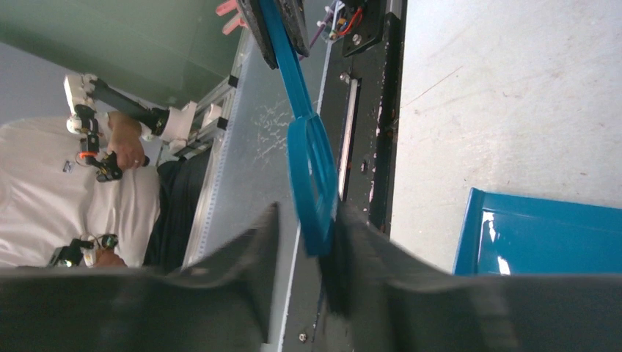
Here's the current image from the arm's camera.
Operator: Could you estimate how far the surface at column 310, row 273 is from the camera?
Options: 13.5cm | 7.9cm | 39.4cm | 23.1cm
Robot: 39.4cm
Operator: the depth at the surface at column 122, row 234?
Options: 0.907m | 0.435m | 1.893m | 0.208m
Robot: 0.907m
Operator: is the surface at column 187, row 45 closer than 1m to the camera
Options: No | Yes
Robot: No
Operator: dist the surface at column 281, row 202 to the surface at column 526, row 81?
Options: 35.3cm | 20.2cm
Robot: 35.3cm
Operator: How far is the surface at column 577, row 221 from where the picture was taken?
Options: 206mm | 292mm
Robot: 206mm
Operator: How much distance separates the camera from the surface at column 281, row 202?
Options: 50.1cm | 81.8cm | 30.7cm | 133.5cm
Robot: 50.1cm
